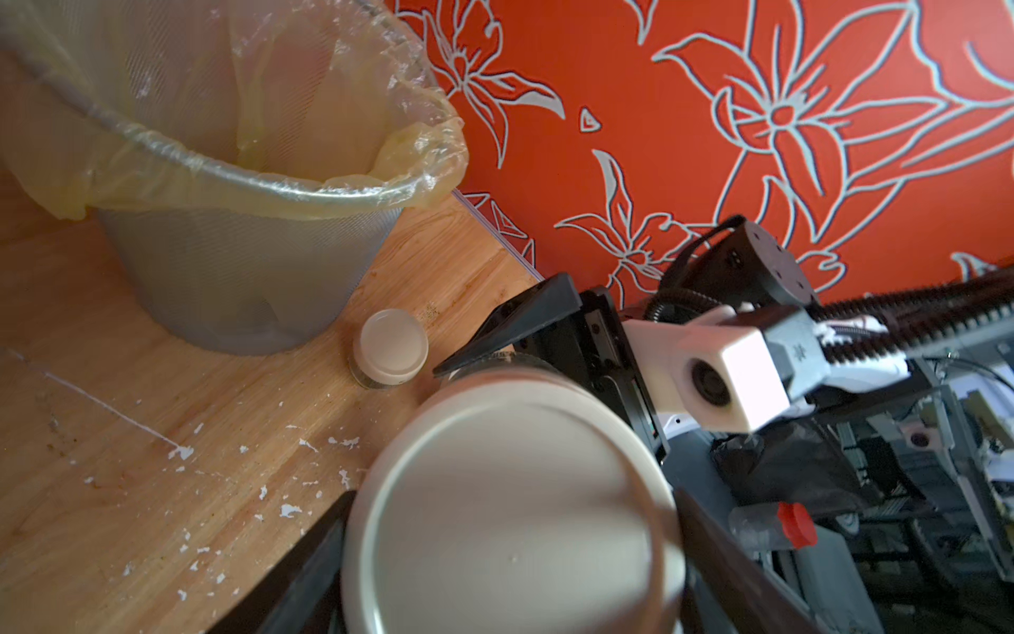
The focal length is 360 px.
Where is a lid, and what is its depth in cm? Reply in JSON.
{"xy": [388, 346], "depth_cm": 40.7}
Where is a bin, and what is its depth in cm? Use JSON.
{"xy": [248, 130], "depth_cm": 39.1}
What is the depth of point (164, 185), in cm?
18.2
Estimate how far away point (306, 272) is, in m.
0.30
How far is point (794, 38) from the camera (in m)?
0.47
